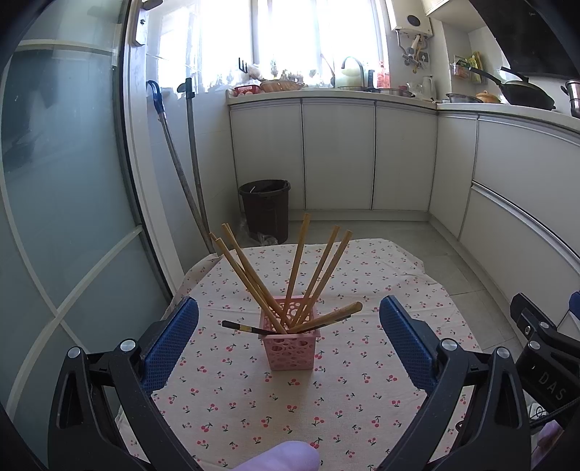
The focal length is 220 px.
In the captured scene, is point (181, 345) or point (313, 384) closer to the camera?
point (181, 345)

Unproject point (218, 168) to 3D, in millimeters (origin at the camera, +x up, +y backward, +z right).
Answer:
(326, -1000, -345)

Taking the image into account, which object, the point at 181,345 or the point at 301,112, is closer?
the point at 181,345

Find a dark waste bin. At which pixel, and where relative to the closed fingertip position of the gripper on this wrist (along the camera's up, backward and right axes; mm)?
(265, 210), offset (156, -906, -114)

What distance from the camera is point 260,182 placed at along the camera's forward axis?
3.912 ft

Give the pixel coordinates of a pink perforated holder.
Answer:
(291, 341)

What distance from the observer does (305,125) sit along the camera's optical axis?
42.68 inches

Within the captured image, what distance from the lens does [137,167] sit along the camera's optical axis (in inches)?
13.42

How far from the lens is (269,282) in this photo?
19.40 inches

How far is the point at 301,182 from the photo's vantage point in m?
1.242

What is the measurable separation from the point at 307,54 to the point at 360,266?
69.28 inches

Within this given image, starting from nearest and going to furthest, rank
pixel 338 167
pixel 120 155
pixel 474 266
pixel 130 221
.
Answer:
1. pixel 120 155
2. pixel 130 221
3. pixel 474 266
4. pixel 338 167

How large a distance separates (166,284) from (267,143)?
3.113ft

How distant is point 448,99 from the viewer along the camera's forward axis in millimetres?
884

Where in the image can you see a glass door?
[65,181]

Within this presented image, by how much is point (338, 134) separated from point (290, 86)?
0.410m

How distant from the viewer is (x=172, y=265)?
475 mm

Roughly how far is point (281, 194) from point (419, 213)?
2.940ft

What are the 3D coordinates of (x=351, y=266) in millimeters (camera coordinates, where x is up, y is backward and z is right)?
(-73, -523, 147)

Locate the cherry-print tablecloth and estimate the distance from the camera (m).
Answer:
(326, 399), 0.254 m

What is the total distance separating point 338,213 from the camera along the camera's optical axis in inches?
51.91
